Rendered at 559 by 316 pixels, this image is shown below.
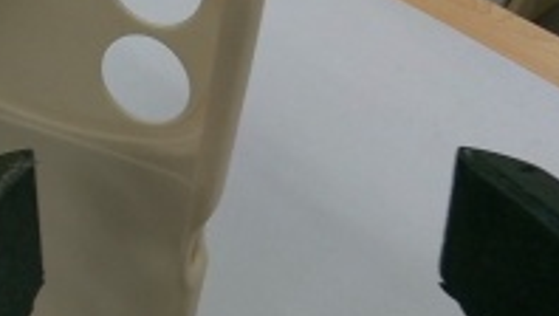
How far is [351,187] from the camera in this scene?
0.334m

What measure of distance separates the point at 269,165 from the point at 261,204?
0.095 ft

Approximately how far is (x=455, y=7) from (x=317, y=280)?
0.320m

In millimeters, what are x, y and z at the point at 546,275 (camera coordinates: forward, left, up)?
(82, -33, -14)

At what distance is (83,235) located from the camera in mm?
140

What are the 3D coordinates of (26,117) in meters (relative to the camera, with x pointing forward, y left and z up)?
(0.122, 0.053, 0.009)

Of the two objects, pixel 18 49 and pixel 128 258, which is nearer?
pixel 18 49

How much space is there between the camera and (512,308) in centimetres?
8.9

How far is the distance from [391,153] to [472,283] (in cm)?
26.4

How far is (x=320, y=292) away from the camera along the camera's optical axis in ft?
0.934

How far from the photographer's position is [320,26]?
0.435m

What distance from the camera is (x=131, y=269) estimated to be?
0.471 feet

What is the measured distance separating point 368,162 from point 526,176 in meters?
0.258

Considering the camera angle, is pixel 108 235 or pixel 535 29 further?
pixel 535 29

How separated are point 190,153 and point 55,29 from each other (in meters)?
0.035

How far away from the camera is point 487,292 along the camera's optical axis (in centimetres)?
9.4

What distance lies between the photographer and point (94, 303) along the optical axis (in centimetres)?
15.5

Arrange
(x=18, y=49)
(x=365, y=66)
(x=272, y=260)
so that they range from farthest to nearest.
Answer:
(x=365, y=66), (x=272, y=260), (x=18, y=49)

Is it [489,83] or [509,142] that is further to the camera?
[489,83]

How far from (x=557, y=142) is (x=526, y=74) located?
64 millimetres

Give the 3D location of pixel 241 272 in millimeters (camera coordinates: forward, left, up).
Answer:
(284, 18, -53)

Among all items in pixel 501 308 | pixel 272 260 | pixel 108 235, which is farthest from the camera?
pixel 272 260

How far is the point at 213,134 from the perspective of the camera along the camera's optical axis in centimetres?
11.4
